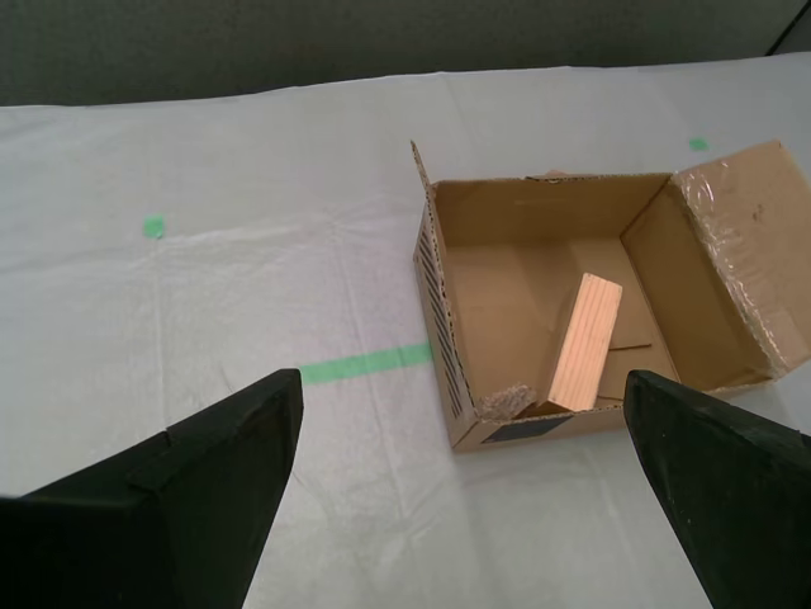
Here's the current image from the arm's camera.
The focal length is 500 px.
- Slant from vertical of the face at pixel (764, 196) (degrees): 41
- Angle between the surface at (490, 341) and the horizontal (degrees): 1
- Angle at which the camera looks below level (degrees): 61
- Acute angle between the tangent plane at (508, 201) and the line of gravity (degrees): 1
